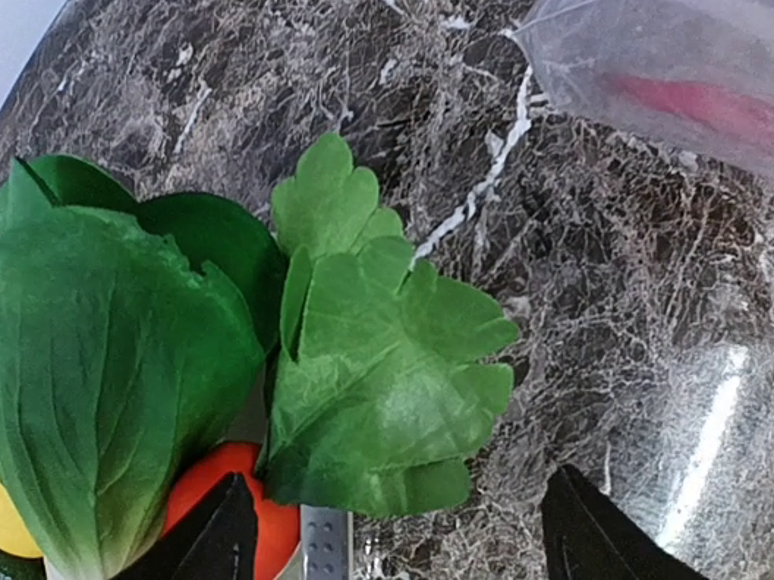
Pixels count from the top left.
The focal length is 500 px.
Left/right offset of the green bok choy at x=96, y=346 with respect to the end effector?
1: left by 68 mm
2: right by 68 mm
1
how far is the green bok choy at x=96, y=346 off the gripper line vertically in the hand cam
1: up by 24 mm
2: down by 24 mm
1
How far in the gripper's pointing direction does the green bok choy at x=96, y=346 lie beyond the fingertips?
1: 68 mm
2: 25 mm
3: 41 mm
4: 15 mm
4
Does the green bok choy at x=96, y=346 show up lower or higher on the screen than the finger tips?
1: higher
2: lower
1
